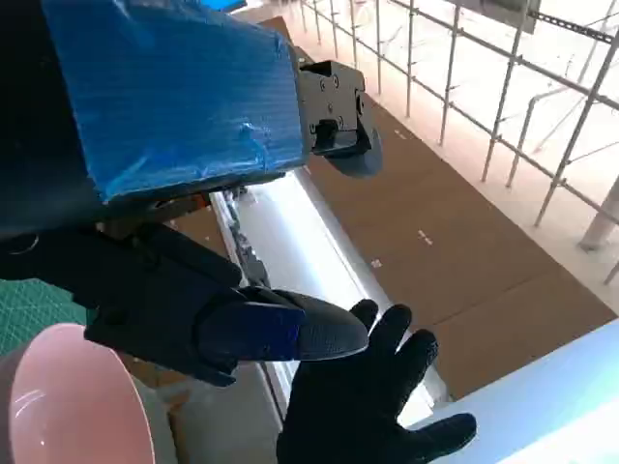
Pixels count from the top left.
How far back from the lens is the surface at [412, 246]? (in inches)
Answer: about 90.3 inches
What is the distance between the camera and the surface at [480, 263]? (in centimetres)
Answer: about 213.5 centimetres
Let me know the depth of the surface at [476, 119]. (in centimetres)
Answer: about 306.9 centimetres
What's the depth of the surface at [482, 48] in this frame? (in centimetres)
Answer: about 286.4 centimetres
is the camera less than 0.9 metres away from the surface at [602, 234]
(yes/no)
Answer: no
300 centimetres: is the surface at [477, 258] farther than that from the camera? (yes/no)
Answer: no
